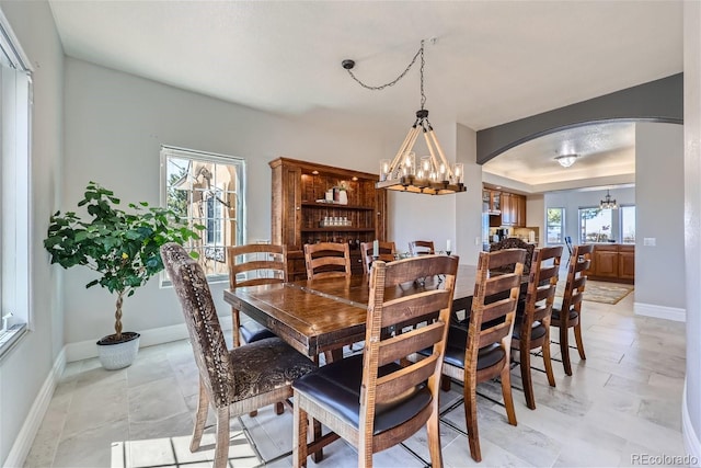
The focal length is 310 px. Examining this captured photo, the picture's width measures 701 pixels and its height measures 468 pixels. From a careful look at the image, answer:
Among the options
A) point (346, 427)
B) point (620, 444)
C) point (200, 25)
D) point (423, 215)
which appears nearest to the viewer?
point (346, 427)

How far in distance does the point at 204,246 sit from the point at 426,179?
8.82ft

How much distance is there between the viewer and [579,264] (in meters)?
2.54

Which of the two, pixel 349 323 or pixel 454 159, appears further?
pixel 454 159

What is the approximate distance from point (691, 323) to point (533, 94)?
113 inches

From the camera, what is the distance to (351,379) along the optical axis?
4.53ft

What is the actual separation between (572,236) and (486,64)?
347 inches

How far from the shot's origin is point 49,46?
2260 millimetres

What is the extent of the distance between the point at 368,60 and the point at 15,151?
2.60 metres

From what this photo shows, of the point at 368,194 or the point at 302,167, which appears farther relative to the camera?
the point at 368,194

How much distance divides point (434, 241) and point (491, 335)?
3.11m

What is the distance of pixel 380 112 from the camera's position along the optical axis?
4.09 metres

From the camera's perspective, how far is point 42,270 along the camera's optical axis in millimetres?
2084

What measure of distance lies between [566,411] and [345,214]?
361 centimetres

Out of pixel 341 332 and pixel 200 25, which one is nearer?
pixel 341 332

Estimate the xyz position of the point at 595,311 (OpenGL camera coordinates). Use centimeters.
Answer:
(357, -113, -454)

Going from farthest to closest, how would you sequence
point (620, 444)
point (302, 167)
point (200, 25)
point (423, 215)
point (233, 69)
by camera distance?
point (423, 215)
point (302, 167)
point (233, 69)
point (200, 25)
point (620, 444)

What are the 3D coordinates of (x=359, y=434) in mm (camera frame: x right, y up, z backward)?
(34, -731, -1134)

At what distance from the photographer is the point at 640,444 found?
1.71 m

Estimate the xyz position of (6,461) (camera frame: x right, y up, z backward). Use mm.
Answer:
(-1590, -1051, -1435)

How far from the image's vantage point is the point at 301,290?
2104 millimetres

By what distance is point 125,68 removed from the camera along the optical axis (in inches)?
119

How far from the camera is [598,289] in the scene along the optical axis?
6.17 m
